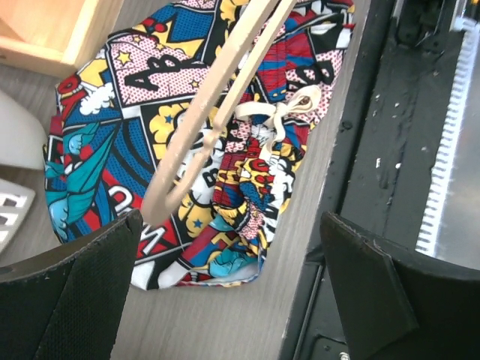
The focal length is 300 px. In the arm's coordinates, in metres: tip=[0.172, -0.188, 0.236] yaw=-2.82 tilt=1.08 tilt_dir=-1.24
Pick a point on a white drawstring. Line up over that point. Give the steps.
White drawstring: at (304, 101)
Going straight down, the gripper lands at: (237, 230)
Gap right in the picture ≈ 0.085 m
Gap up in the picture ≈ 0.164 m
Picture right, in the arm's axes = (cos(yaw), sin(yaw)) = (cos(-2.82), sin(-2.82)) = (-0.949, -0.316)
Picture up, in the arm's axes = (-sin(yaw), cos(yaw)) = (0.316, -0.949)
Move = gap right × picture right + gap up × picture up = 0.085 × (-0.949, -0.316) + 0.164 × (0.316, -0.949) = (-0.029, -0.182) m
New position = tip + move = (0.172, -0.188) + (-0.029, -0.182) = (0.143, -0.370) m
Distance to move = √((-0.029)² + (-0.182)²) = 0.184 m
Already lined up (within 0.02 m)? 0.184 ≥ 0.02, so no
